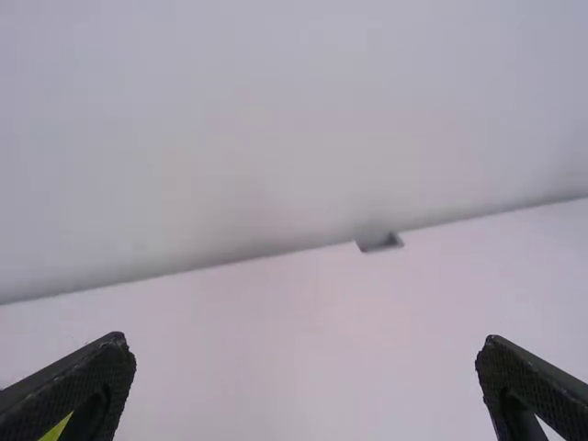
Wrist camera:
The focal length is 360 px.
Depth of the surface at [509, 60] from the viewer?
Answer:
roughly 43.6 centimeters
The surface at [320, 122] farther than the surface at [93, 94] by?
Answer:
roughly 7.3 centimeters
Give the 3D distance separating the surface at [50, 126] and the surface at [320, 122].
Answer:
roughly 28.8 centimeters
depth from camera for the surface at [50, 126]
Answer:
roughly 36.4 centimeters
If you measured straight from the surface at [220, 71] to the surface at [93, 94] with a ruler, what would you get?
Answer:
roughly 12.8 centimeters
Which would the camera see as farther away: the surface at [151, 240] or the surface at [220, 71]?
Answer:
the surface at [151, 240]
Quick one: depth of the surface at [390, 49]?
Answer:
roughly 39.8 centimeters
